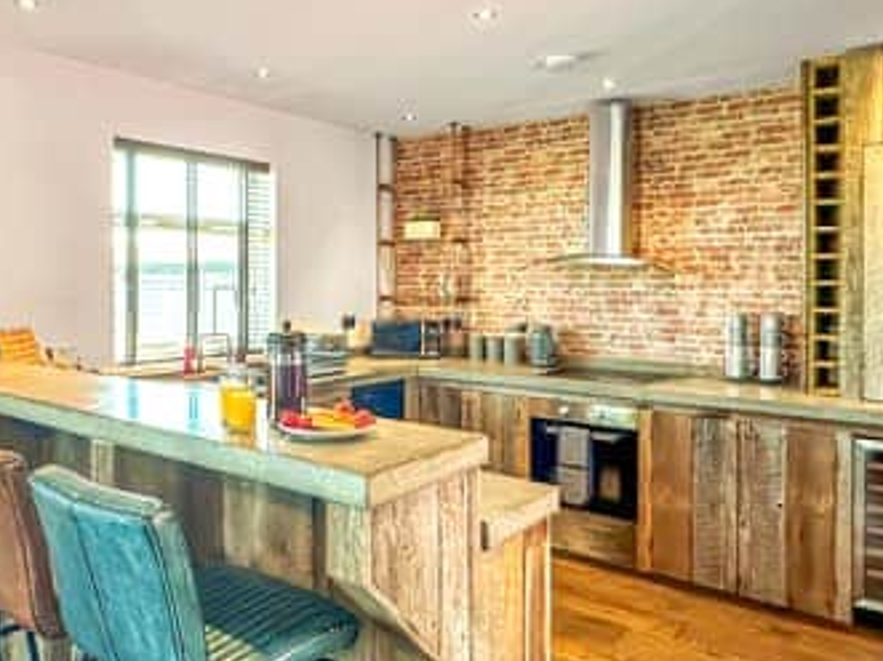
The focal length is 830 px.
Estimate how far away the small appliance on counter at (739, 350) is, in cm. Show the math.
Endpoints: (739, 310), (739, 381)
Actual span ≈ 38.6 cm
Span in pixels = 381 - 310 = 71 px
Distance from the camera = focal length * actual span / span in pixels = 830 * 38.6 / 71 = 451.2 cm
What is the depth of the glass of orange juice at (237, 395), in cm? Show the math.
Endpoints: (237, 364), (237, 435)
Actual span ≈ 16.0 cm
Span in pixels = 435 - 364 = 71 px
Distance from the camera = focal length * actual span / span in pixels = 830 * 16.0 / 71 = 187.0 cm
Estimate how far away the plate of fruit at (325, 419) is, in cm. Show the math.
Endpoints: (276, 430), (376, 416)
Actual span ≈ 21.5 cm
Span in pixels = sqrt((376 - 276)^2 + (430 - 416)^2) = 101 px
Distance from the camera = focal length * actual span / span in pixels = 830 * 21.5 / 101 = 176.7 cm
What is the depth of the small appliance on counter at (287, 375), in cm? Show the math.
Endpoints: (285, 328), (289, 414)
Actual span ≈ 19.3 cm
Span in pixels = sqrt((289 - 285)^2 + (414 - 328)^2) = 86 px
Distance from the camera = focal length * actual span / span in pixels = 830 * 19.3 / 86 = 186.3 cm
